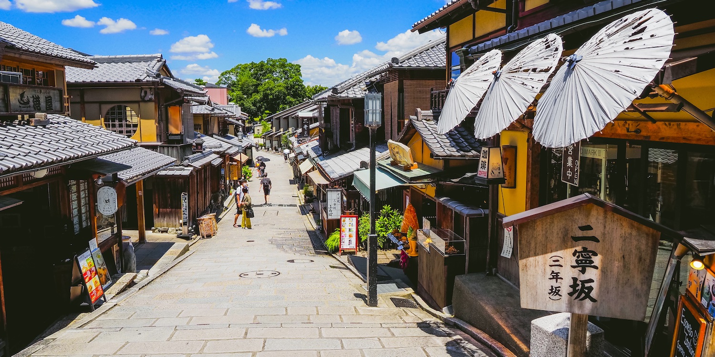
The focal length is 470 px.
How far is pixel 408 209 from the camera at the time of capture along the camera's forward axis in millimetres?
16266

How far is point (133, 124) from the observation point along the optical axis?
23.1 metres

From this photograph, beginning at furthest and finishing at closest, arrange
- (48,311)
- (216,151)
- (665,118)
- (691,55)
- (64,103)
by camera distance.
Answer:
1. (216,151)
2. (64,103)
3. (48,311)
4. (665,118)
5. (691,55)

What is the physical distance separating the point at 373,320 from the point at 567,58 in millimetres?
7518

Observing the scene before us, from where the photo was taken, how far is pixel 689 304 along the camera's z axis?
4.93m

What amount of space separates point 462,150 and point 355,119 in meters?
13.2

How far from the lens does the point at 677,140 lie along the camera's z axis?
5992 mm

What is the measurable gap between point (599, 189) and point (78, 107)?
2285 centimetres

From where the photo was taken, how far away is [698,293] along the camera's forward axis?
491 cm

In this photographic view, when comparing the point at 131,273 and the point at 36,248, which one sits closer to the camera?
the point at 36,248

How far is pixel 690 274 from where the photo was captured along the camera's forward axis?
17.1ft

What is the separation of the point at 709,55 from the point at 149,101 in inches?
903

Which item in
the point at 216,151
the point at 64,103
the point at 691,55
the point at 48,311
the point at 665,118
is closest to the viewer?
the point at 691,55

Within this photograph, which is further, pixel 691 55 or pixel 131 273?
pixel 131 273

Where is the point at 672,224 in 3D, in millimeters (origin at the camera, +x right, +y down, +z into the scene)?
(4124, 602, 6191)

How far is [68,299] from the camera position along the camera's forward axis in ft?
37.7

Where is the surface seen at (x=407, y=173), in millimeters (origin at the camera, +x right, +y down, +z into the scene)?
(1488, -134, 14008)

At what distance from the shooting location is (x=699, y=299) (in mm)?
4855

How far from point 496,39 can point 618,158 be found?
10.8ft

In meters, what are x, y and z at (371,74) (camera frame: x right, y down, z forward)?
(0.69, -5.29, 23.94)

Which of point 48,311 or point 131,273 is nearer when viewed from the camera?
point 48,311

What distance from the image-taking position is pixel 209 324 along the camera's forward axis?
9812 millimetres

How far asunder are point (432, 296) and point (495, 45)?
6.70m
